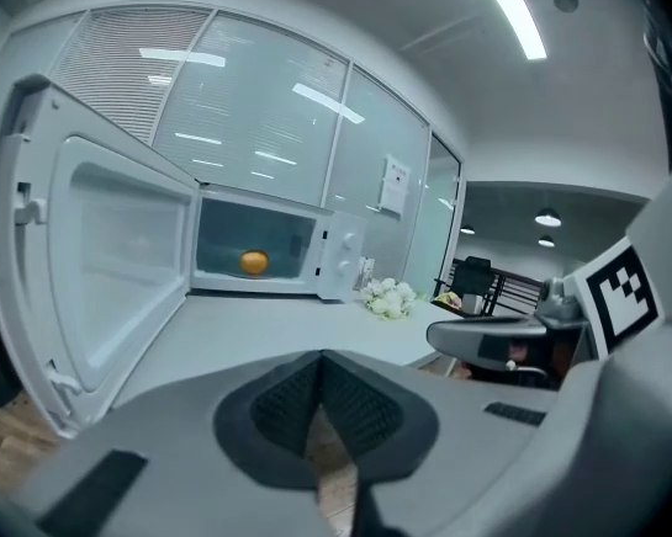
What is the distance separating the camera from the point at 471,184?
2.28m

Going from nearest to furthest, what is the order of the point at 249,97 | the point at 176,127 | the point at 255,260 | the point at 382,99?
the point at 255,260 < the point at 176,127 < the point at 249,97 < the point at 382,99

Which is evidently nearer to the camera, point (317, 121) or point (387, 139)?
point (317, 121)

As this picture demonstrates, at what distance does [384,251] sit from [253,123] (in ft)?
4.48

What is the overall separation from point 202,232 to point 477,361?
1.700 feet

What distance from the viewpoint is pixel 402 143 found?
1.45m

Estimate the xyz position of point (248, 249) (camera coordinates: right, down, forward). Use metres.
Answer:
(-0.226, -0.049, 0.447)

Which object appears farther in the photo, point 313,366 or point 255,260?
point 255,260

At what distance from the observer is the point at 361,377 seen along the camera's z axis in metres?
0.07

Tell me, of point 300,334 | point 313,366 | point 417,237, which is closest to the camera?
point 313,366

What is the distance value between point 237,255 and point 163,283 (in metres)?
0.21

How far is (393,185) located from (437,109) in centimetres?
136.2

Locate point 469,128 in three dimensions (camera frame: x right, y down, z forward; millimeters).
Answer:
(2075, -2084, 2109)

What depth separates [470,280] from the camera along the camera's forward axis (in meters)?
2.03

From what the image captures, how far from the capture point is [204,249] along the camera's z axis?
1.287ft

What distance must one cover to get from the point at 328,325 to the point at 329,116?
1.34 meters

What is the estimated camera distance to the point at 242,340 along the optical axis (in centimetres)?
26.4

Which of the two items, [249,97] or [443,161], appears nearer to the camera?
[249,97]

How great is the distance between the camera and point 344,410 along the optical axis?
80 millimetres

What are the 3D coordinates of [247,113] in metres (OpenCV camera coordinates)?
(-0.488, -0.885, 0.793)

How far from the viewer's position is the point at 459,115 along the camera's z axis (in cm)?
191.8

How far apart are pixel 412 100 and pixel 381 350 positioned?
2256 mm

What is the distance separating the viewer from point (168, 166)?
166mm
